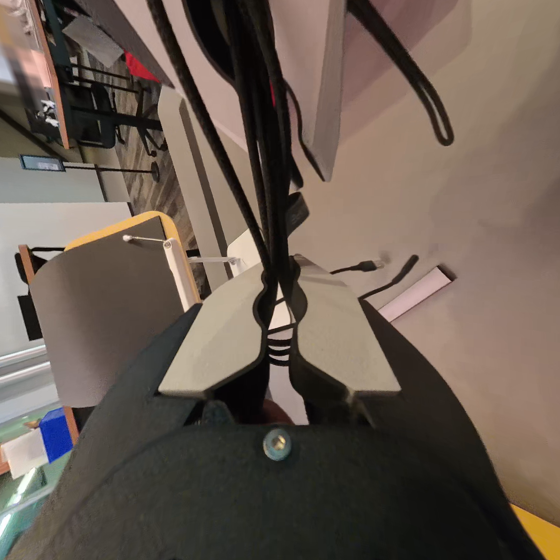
I'm trying to figure out if pixel (406, 177) or pixel (547, 207) is closer to the camera. Which? Use a full sentence. -> The nearer to the camera, of pixel (406, 177) and pixel (547, 207), is pixel (547, 207).
Work out how far pixel (320, 350) is from the camera's viewpoint. Use mm. Use a full sentence. -> From the viewpoint of this photo, pixel (320, 350) is 74 millimetres away.
What's the depth to pixel (1, 147)? Use mm. Use a full sentence. -> Pixel (1, 147) appears at a camera distance of 4726 millimetres.
What's the distance from my viewpoint to pixel (237, 49)? Use mm. Use a full sentence. -> The estimated depth of pixel (237, 49) from the camera is 75 millimetres.
